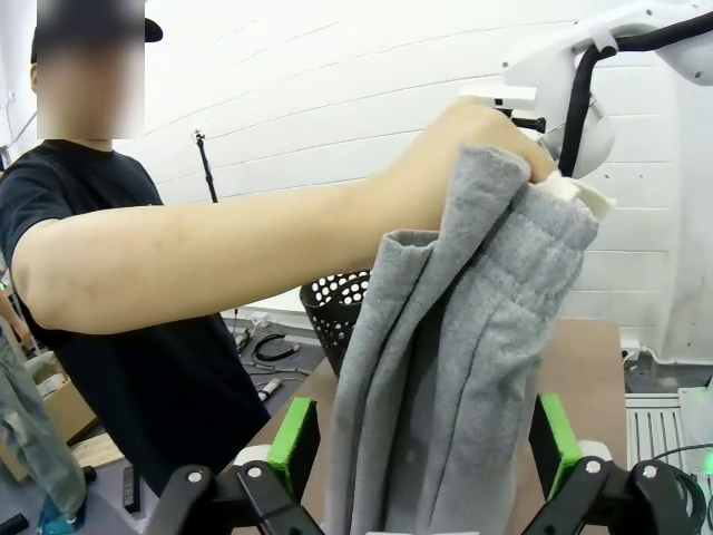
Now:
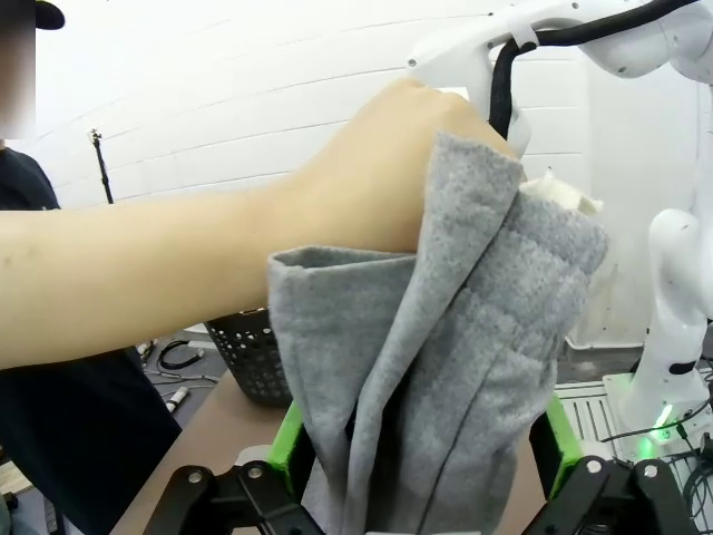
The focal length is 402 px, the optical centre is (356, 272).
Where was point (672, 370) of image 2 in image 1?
out of view
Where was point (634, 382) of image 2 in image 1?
[706, 395]
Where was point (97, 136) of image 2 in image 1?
[200, 137]
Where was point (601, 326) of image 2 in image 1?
[685, 341]
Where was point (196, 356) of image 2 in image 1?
[291, 349]
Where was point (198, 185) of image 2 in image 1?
[300, 186]
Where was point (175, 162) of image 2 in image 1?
[278, 163]
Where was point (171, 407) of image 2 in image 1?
[262, 396]
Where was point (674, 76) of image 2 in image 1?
out of view
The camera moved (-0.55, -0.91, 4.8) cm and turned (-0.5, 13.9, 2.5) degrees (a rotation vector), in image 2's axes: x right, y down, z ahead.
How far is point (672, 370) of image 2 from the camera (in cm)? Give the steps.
In image 1: out of view, so can't triangulate
Estimated depth ≈ 50.7 cm
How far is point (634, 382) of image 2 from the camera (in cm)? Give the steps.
In image 1: (706, 395)
Lens distortion: too large to triangulate
Estimated depth ≈ 60.8 cm
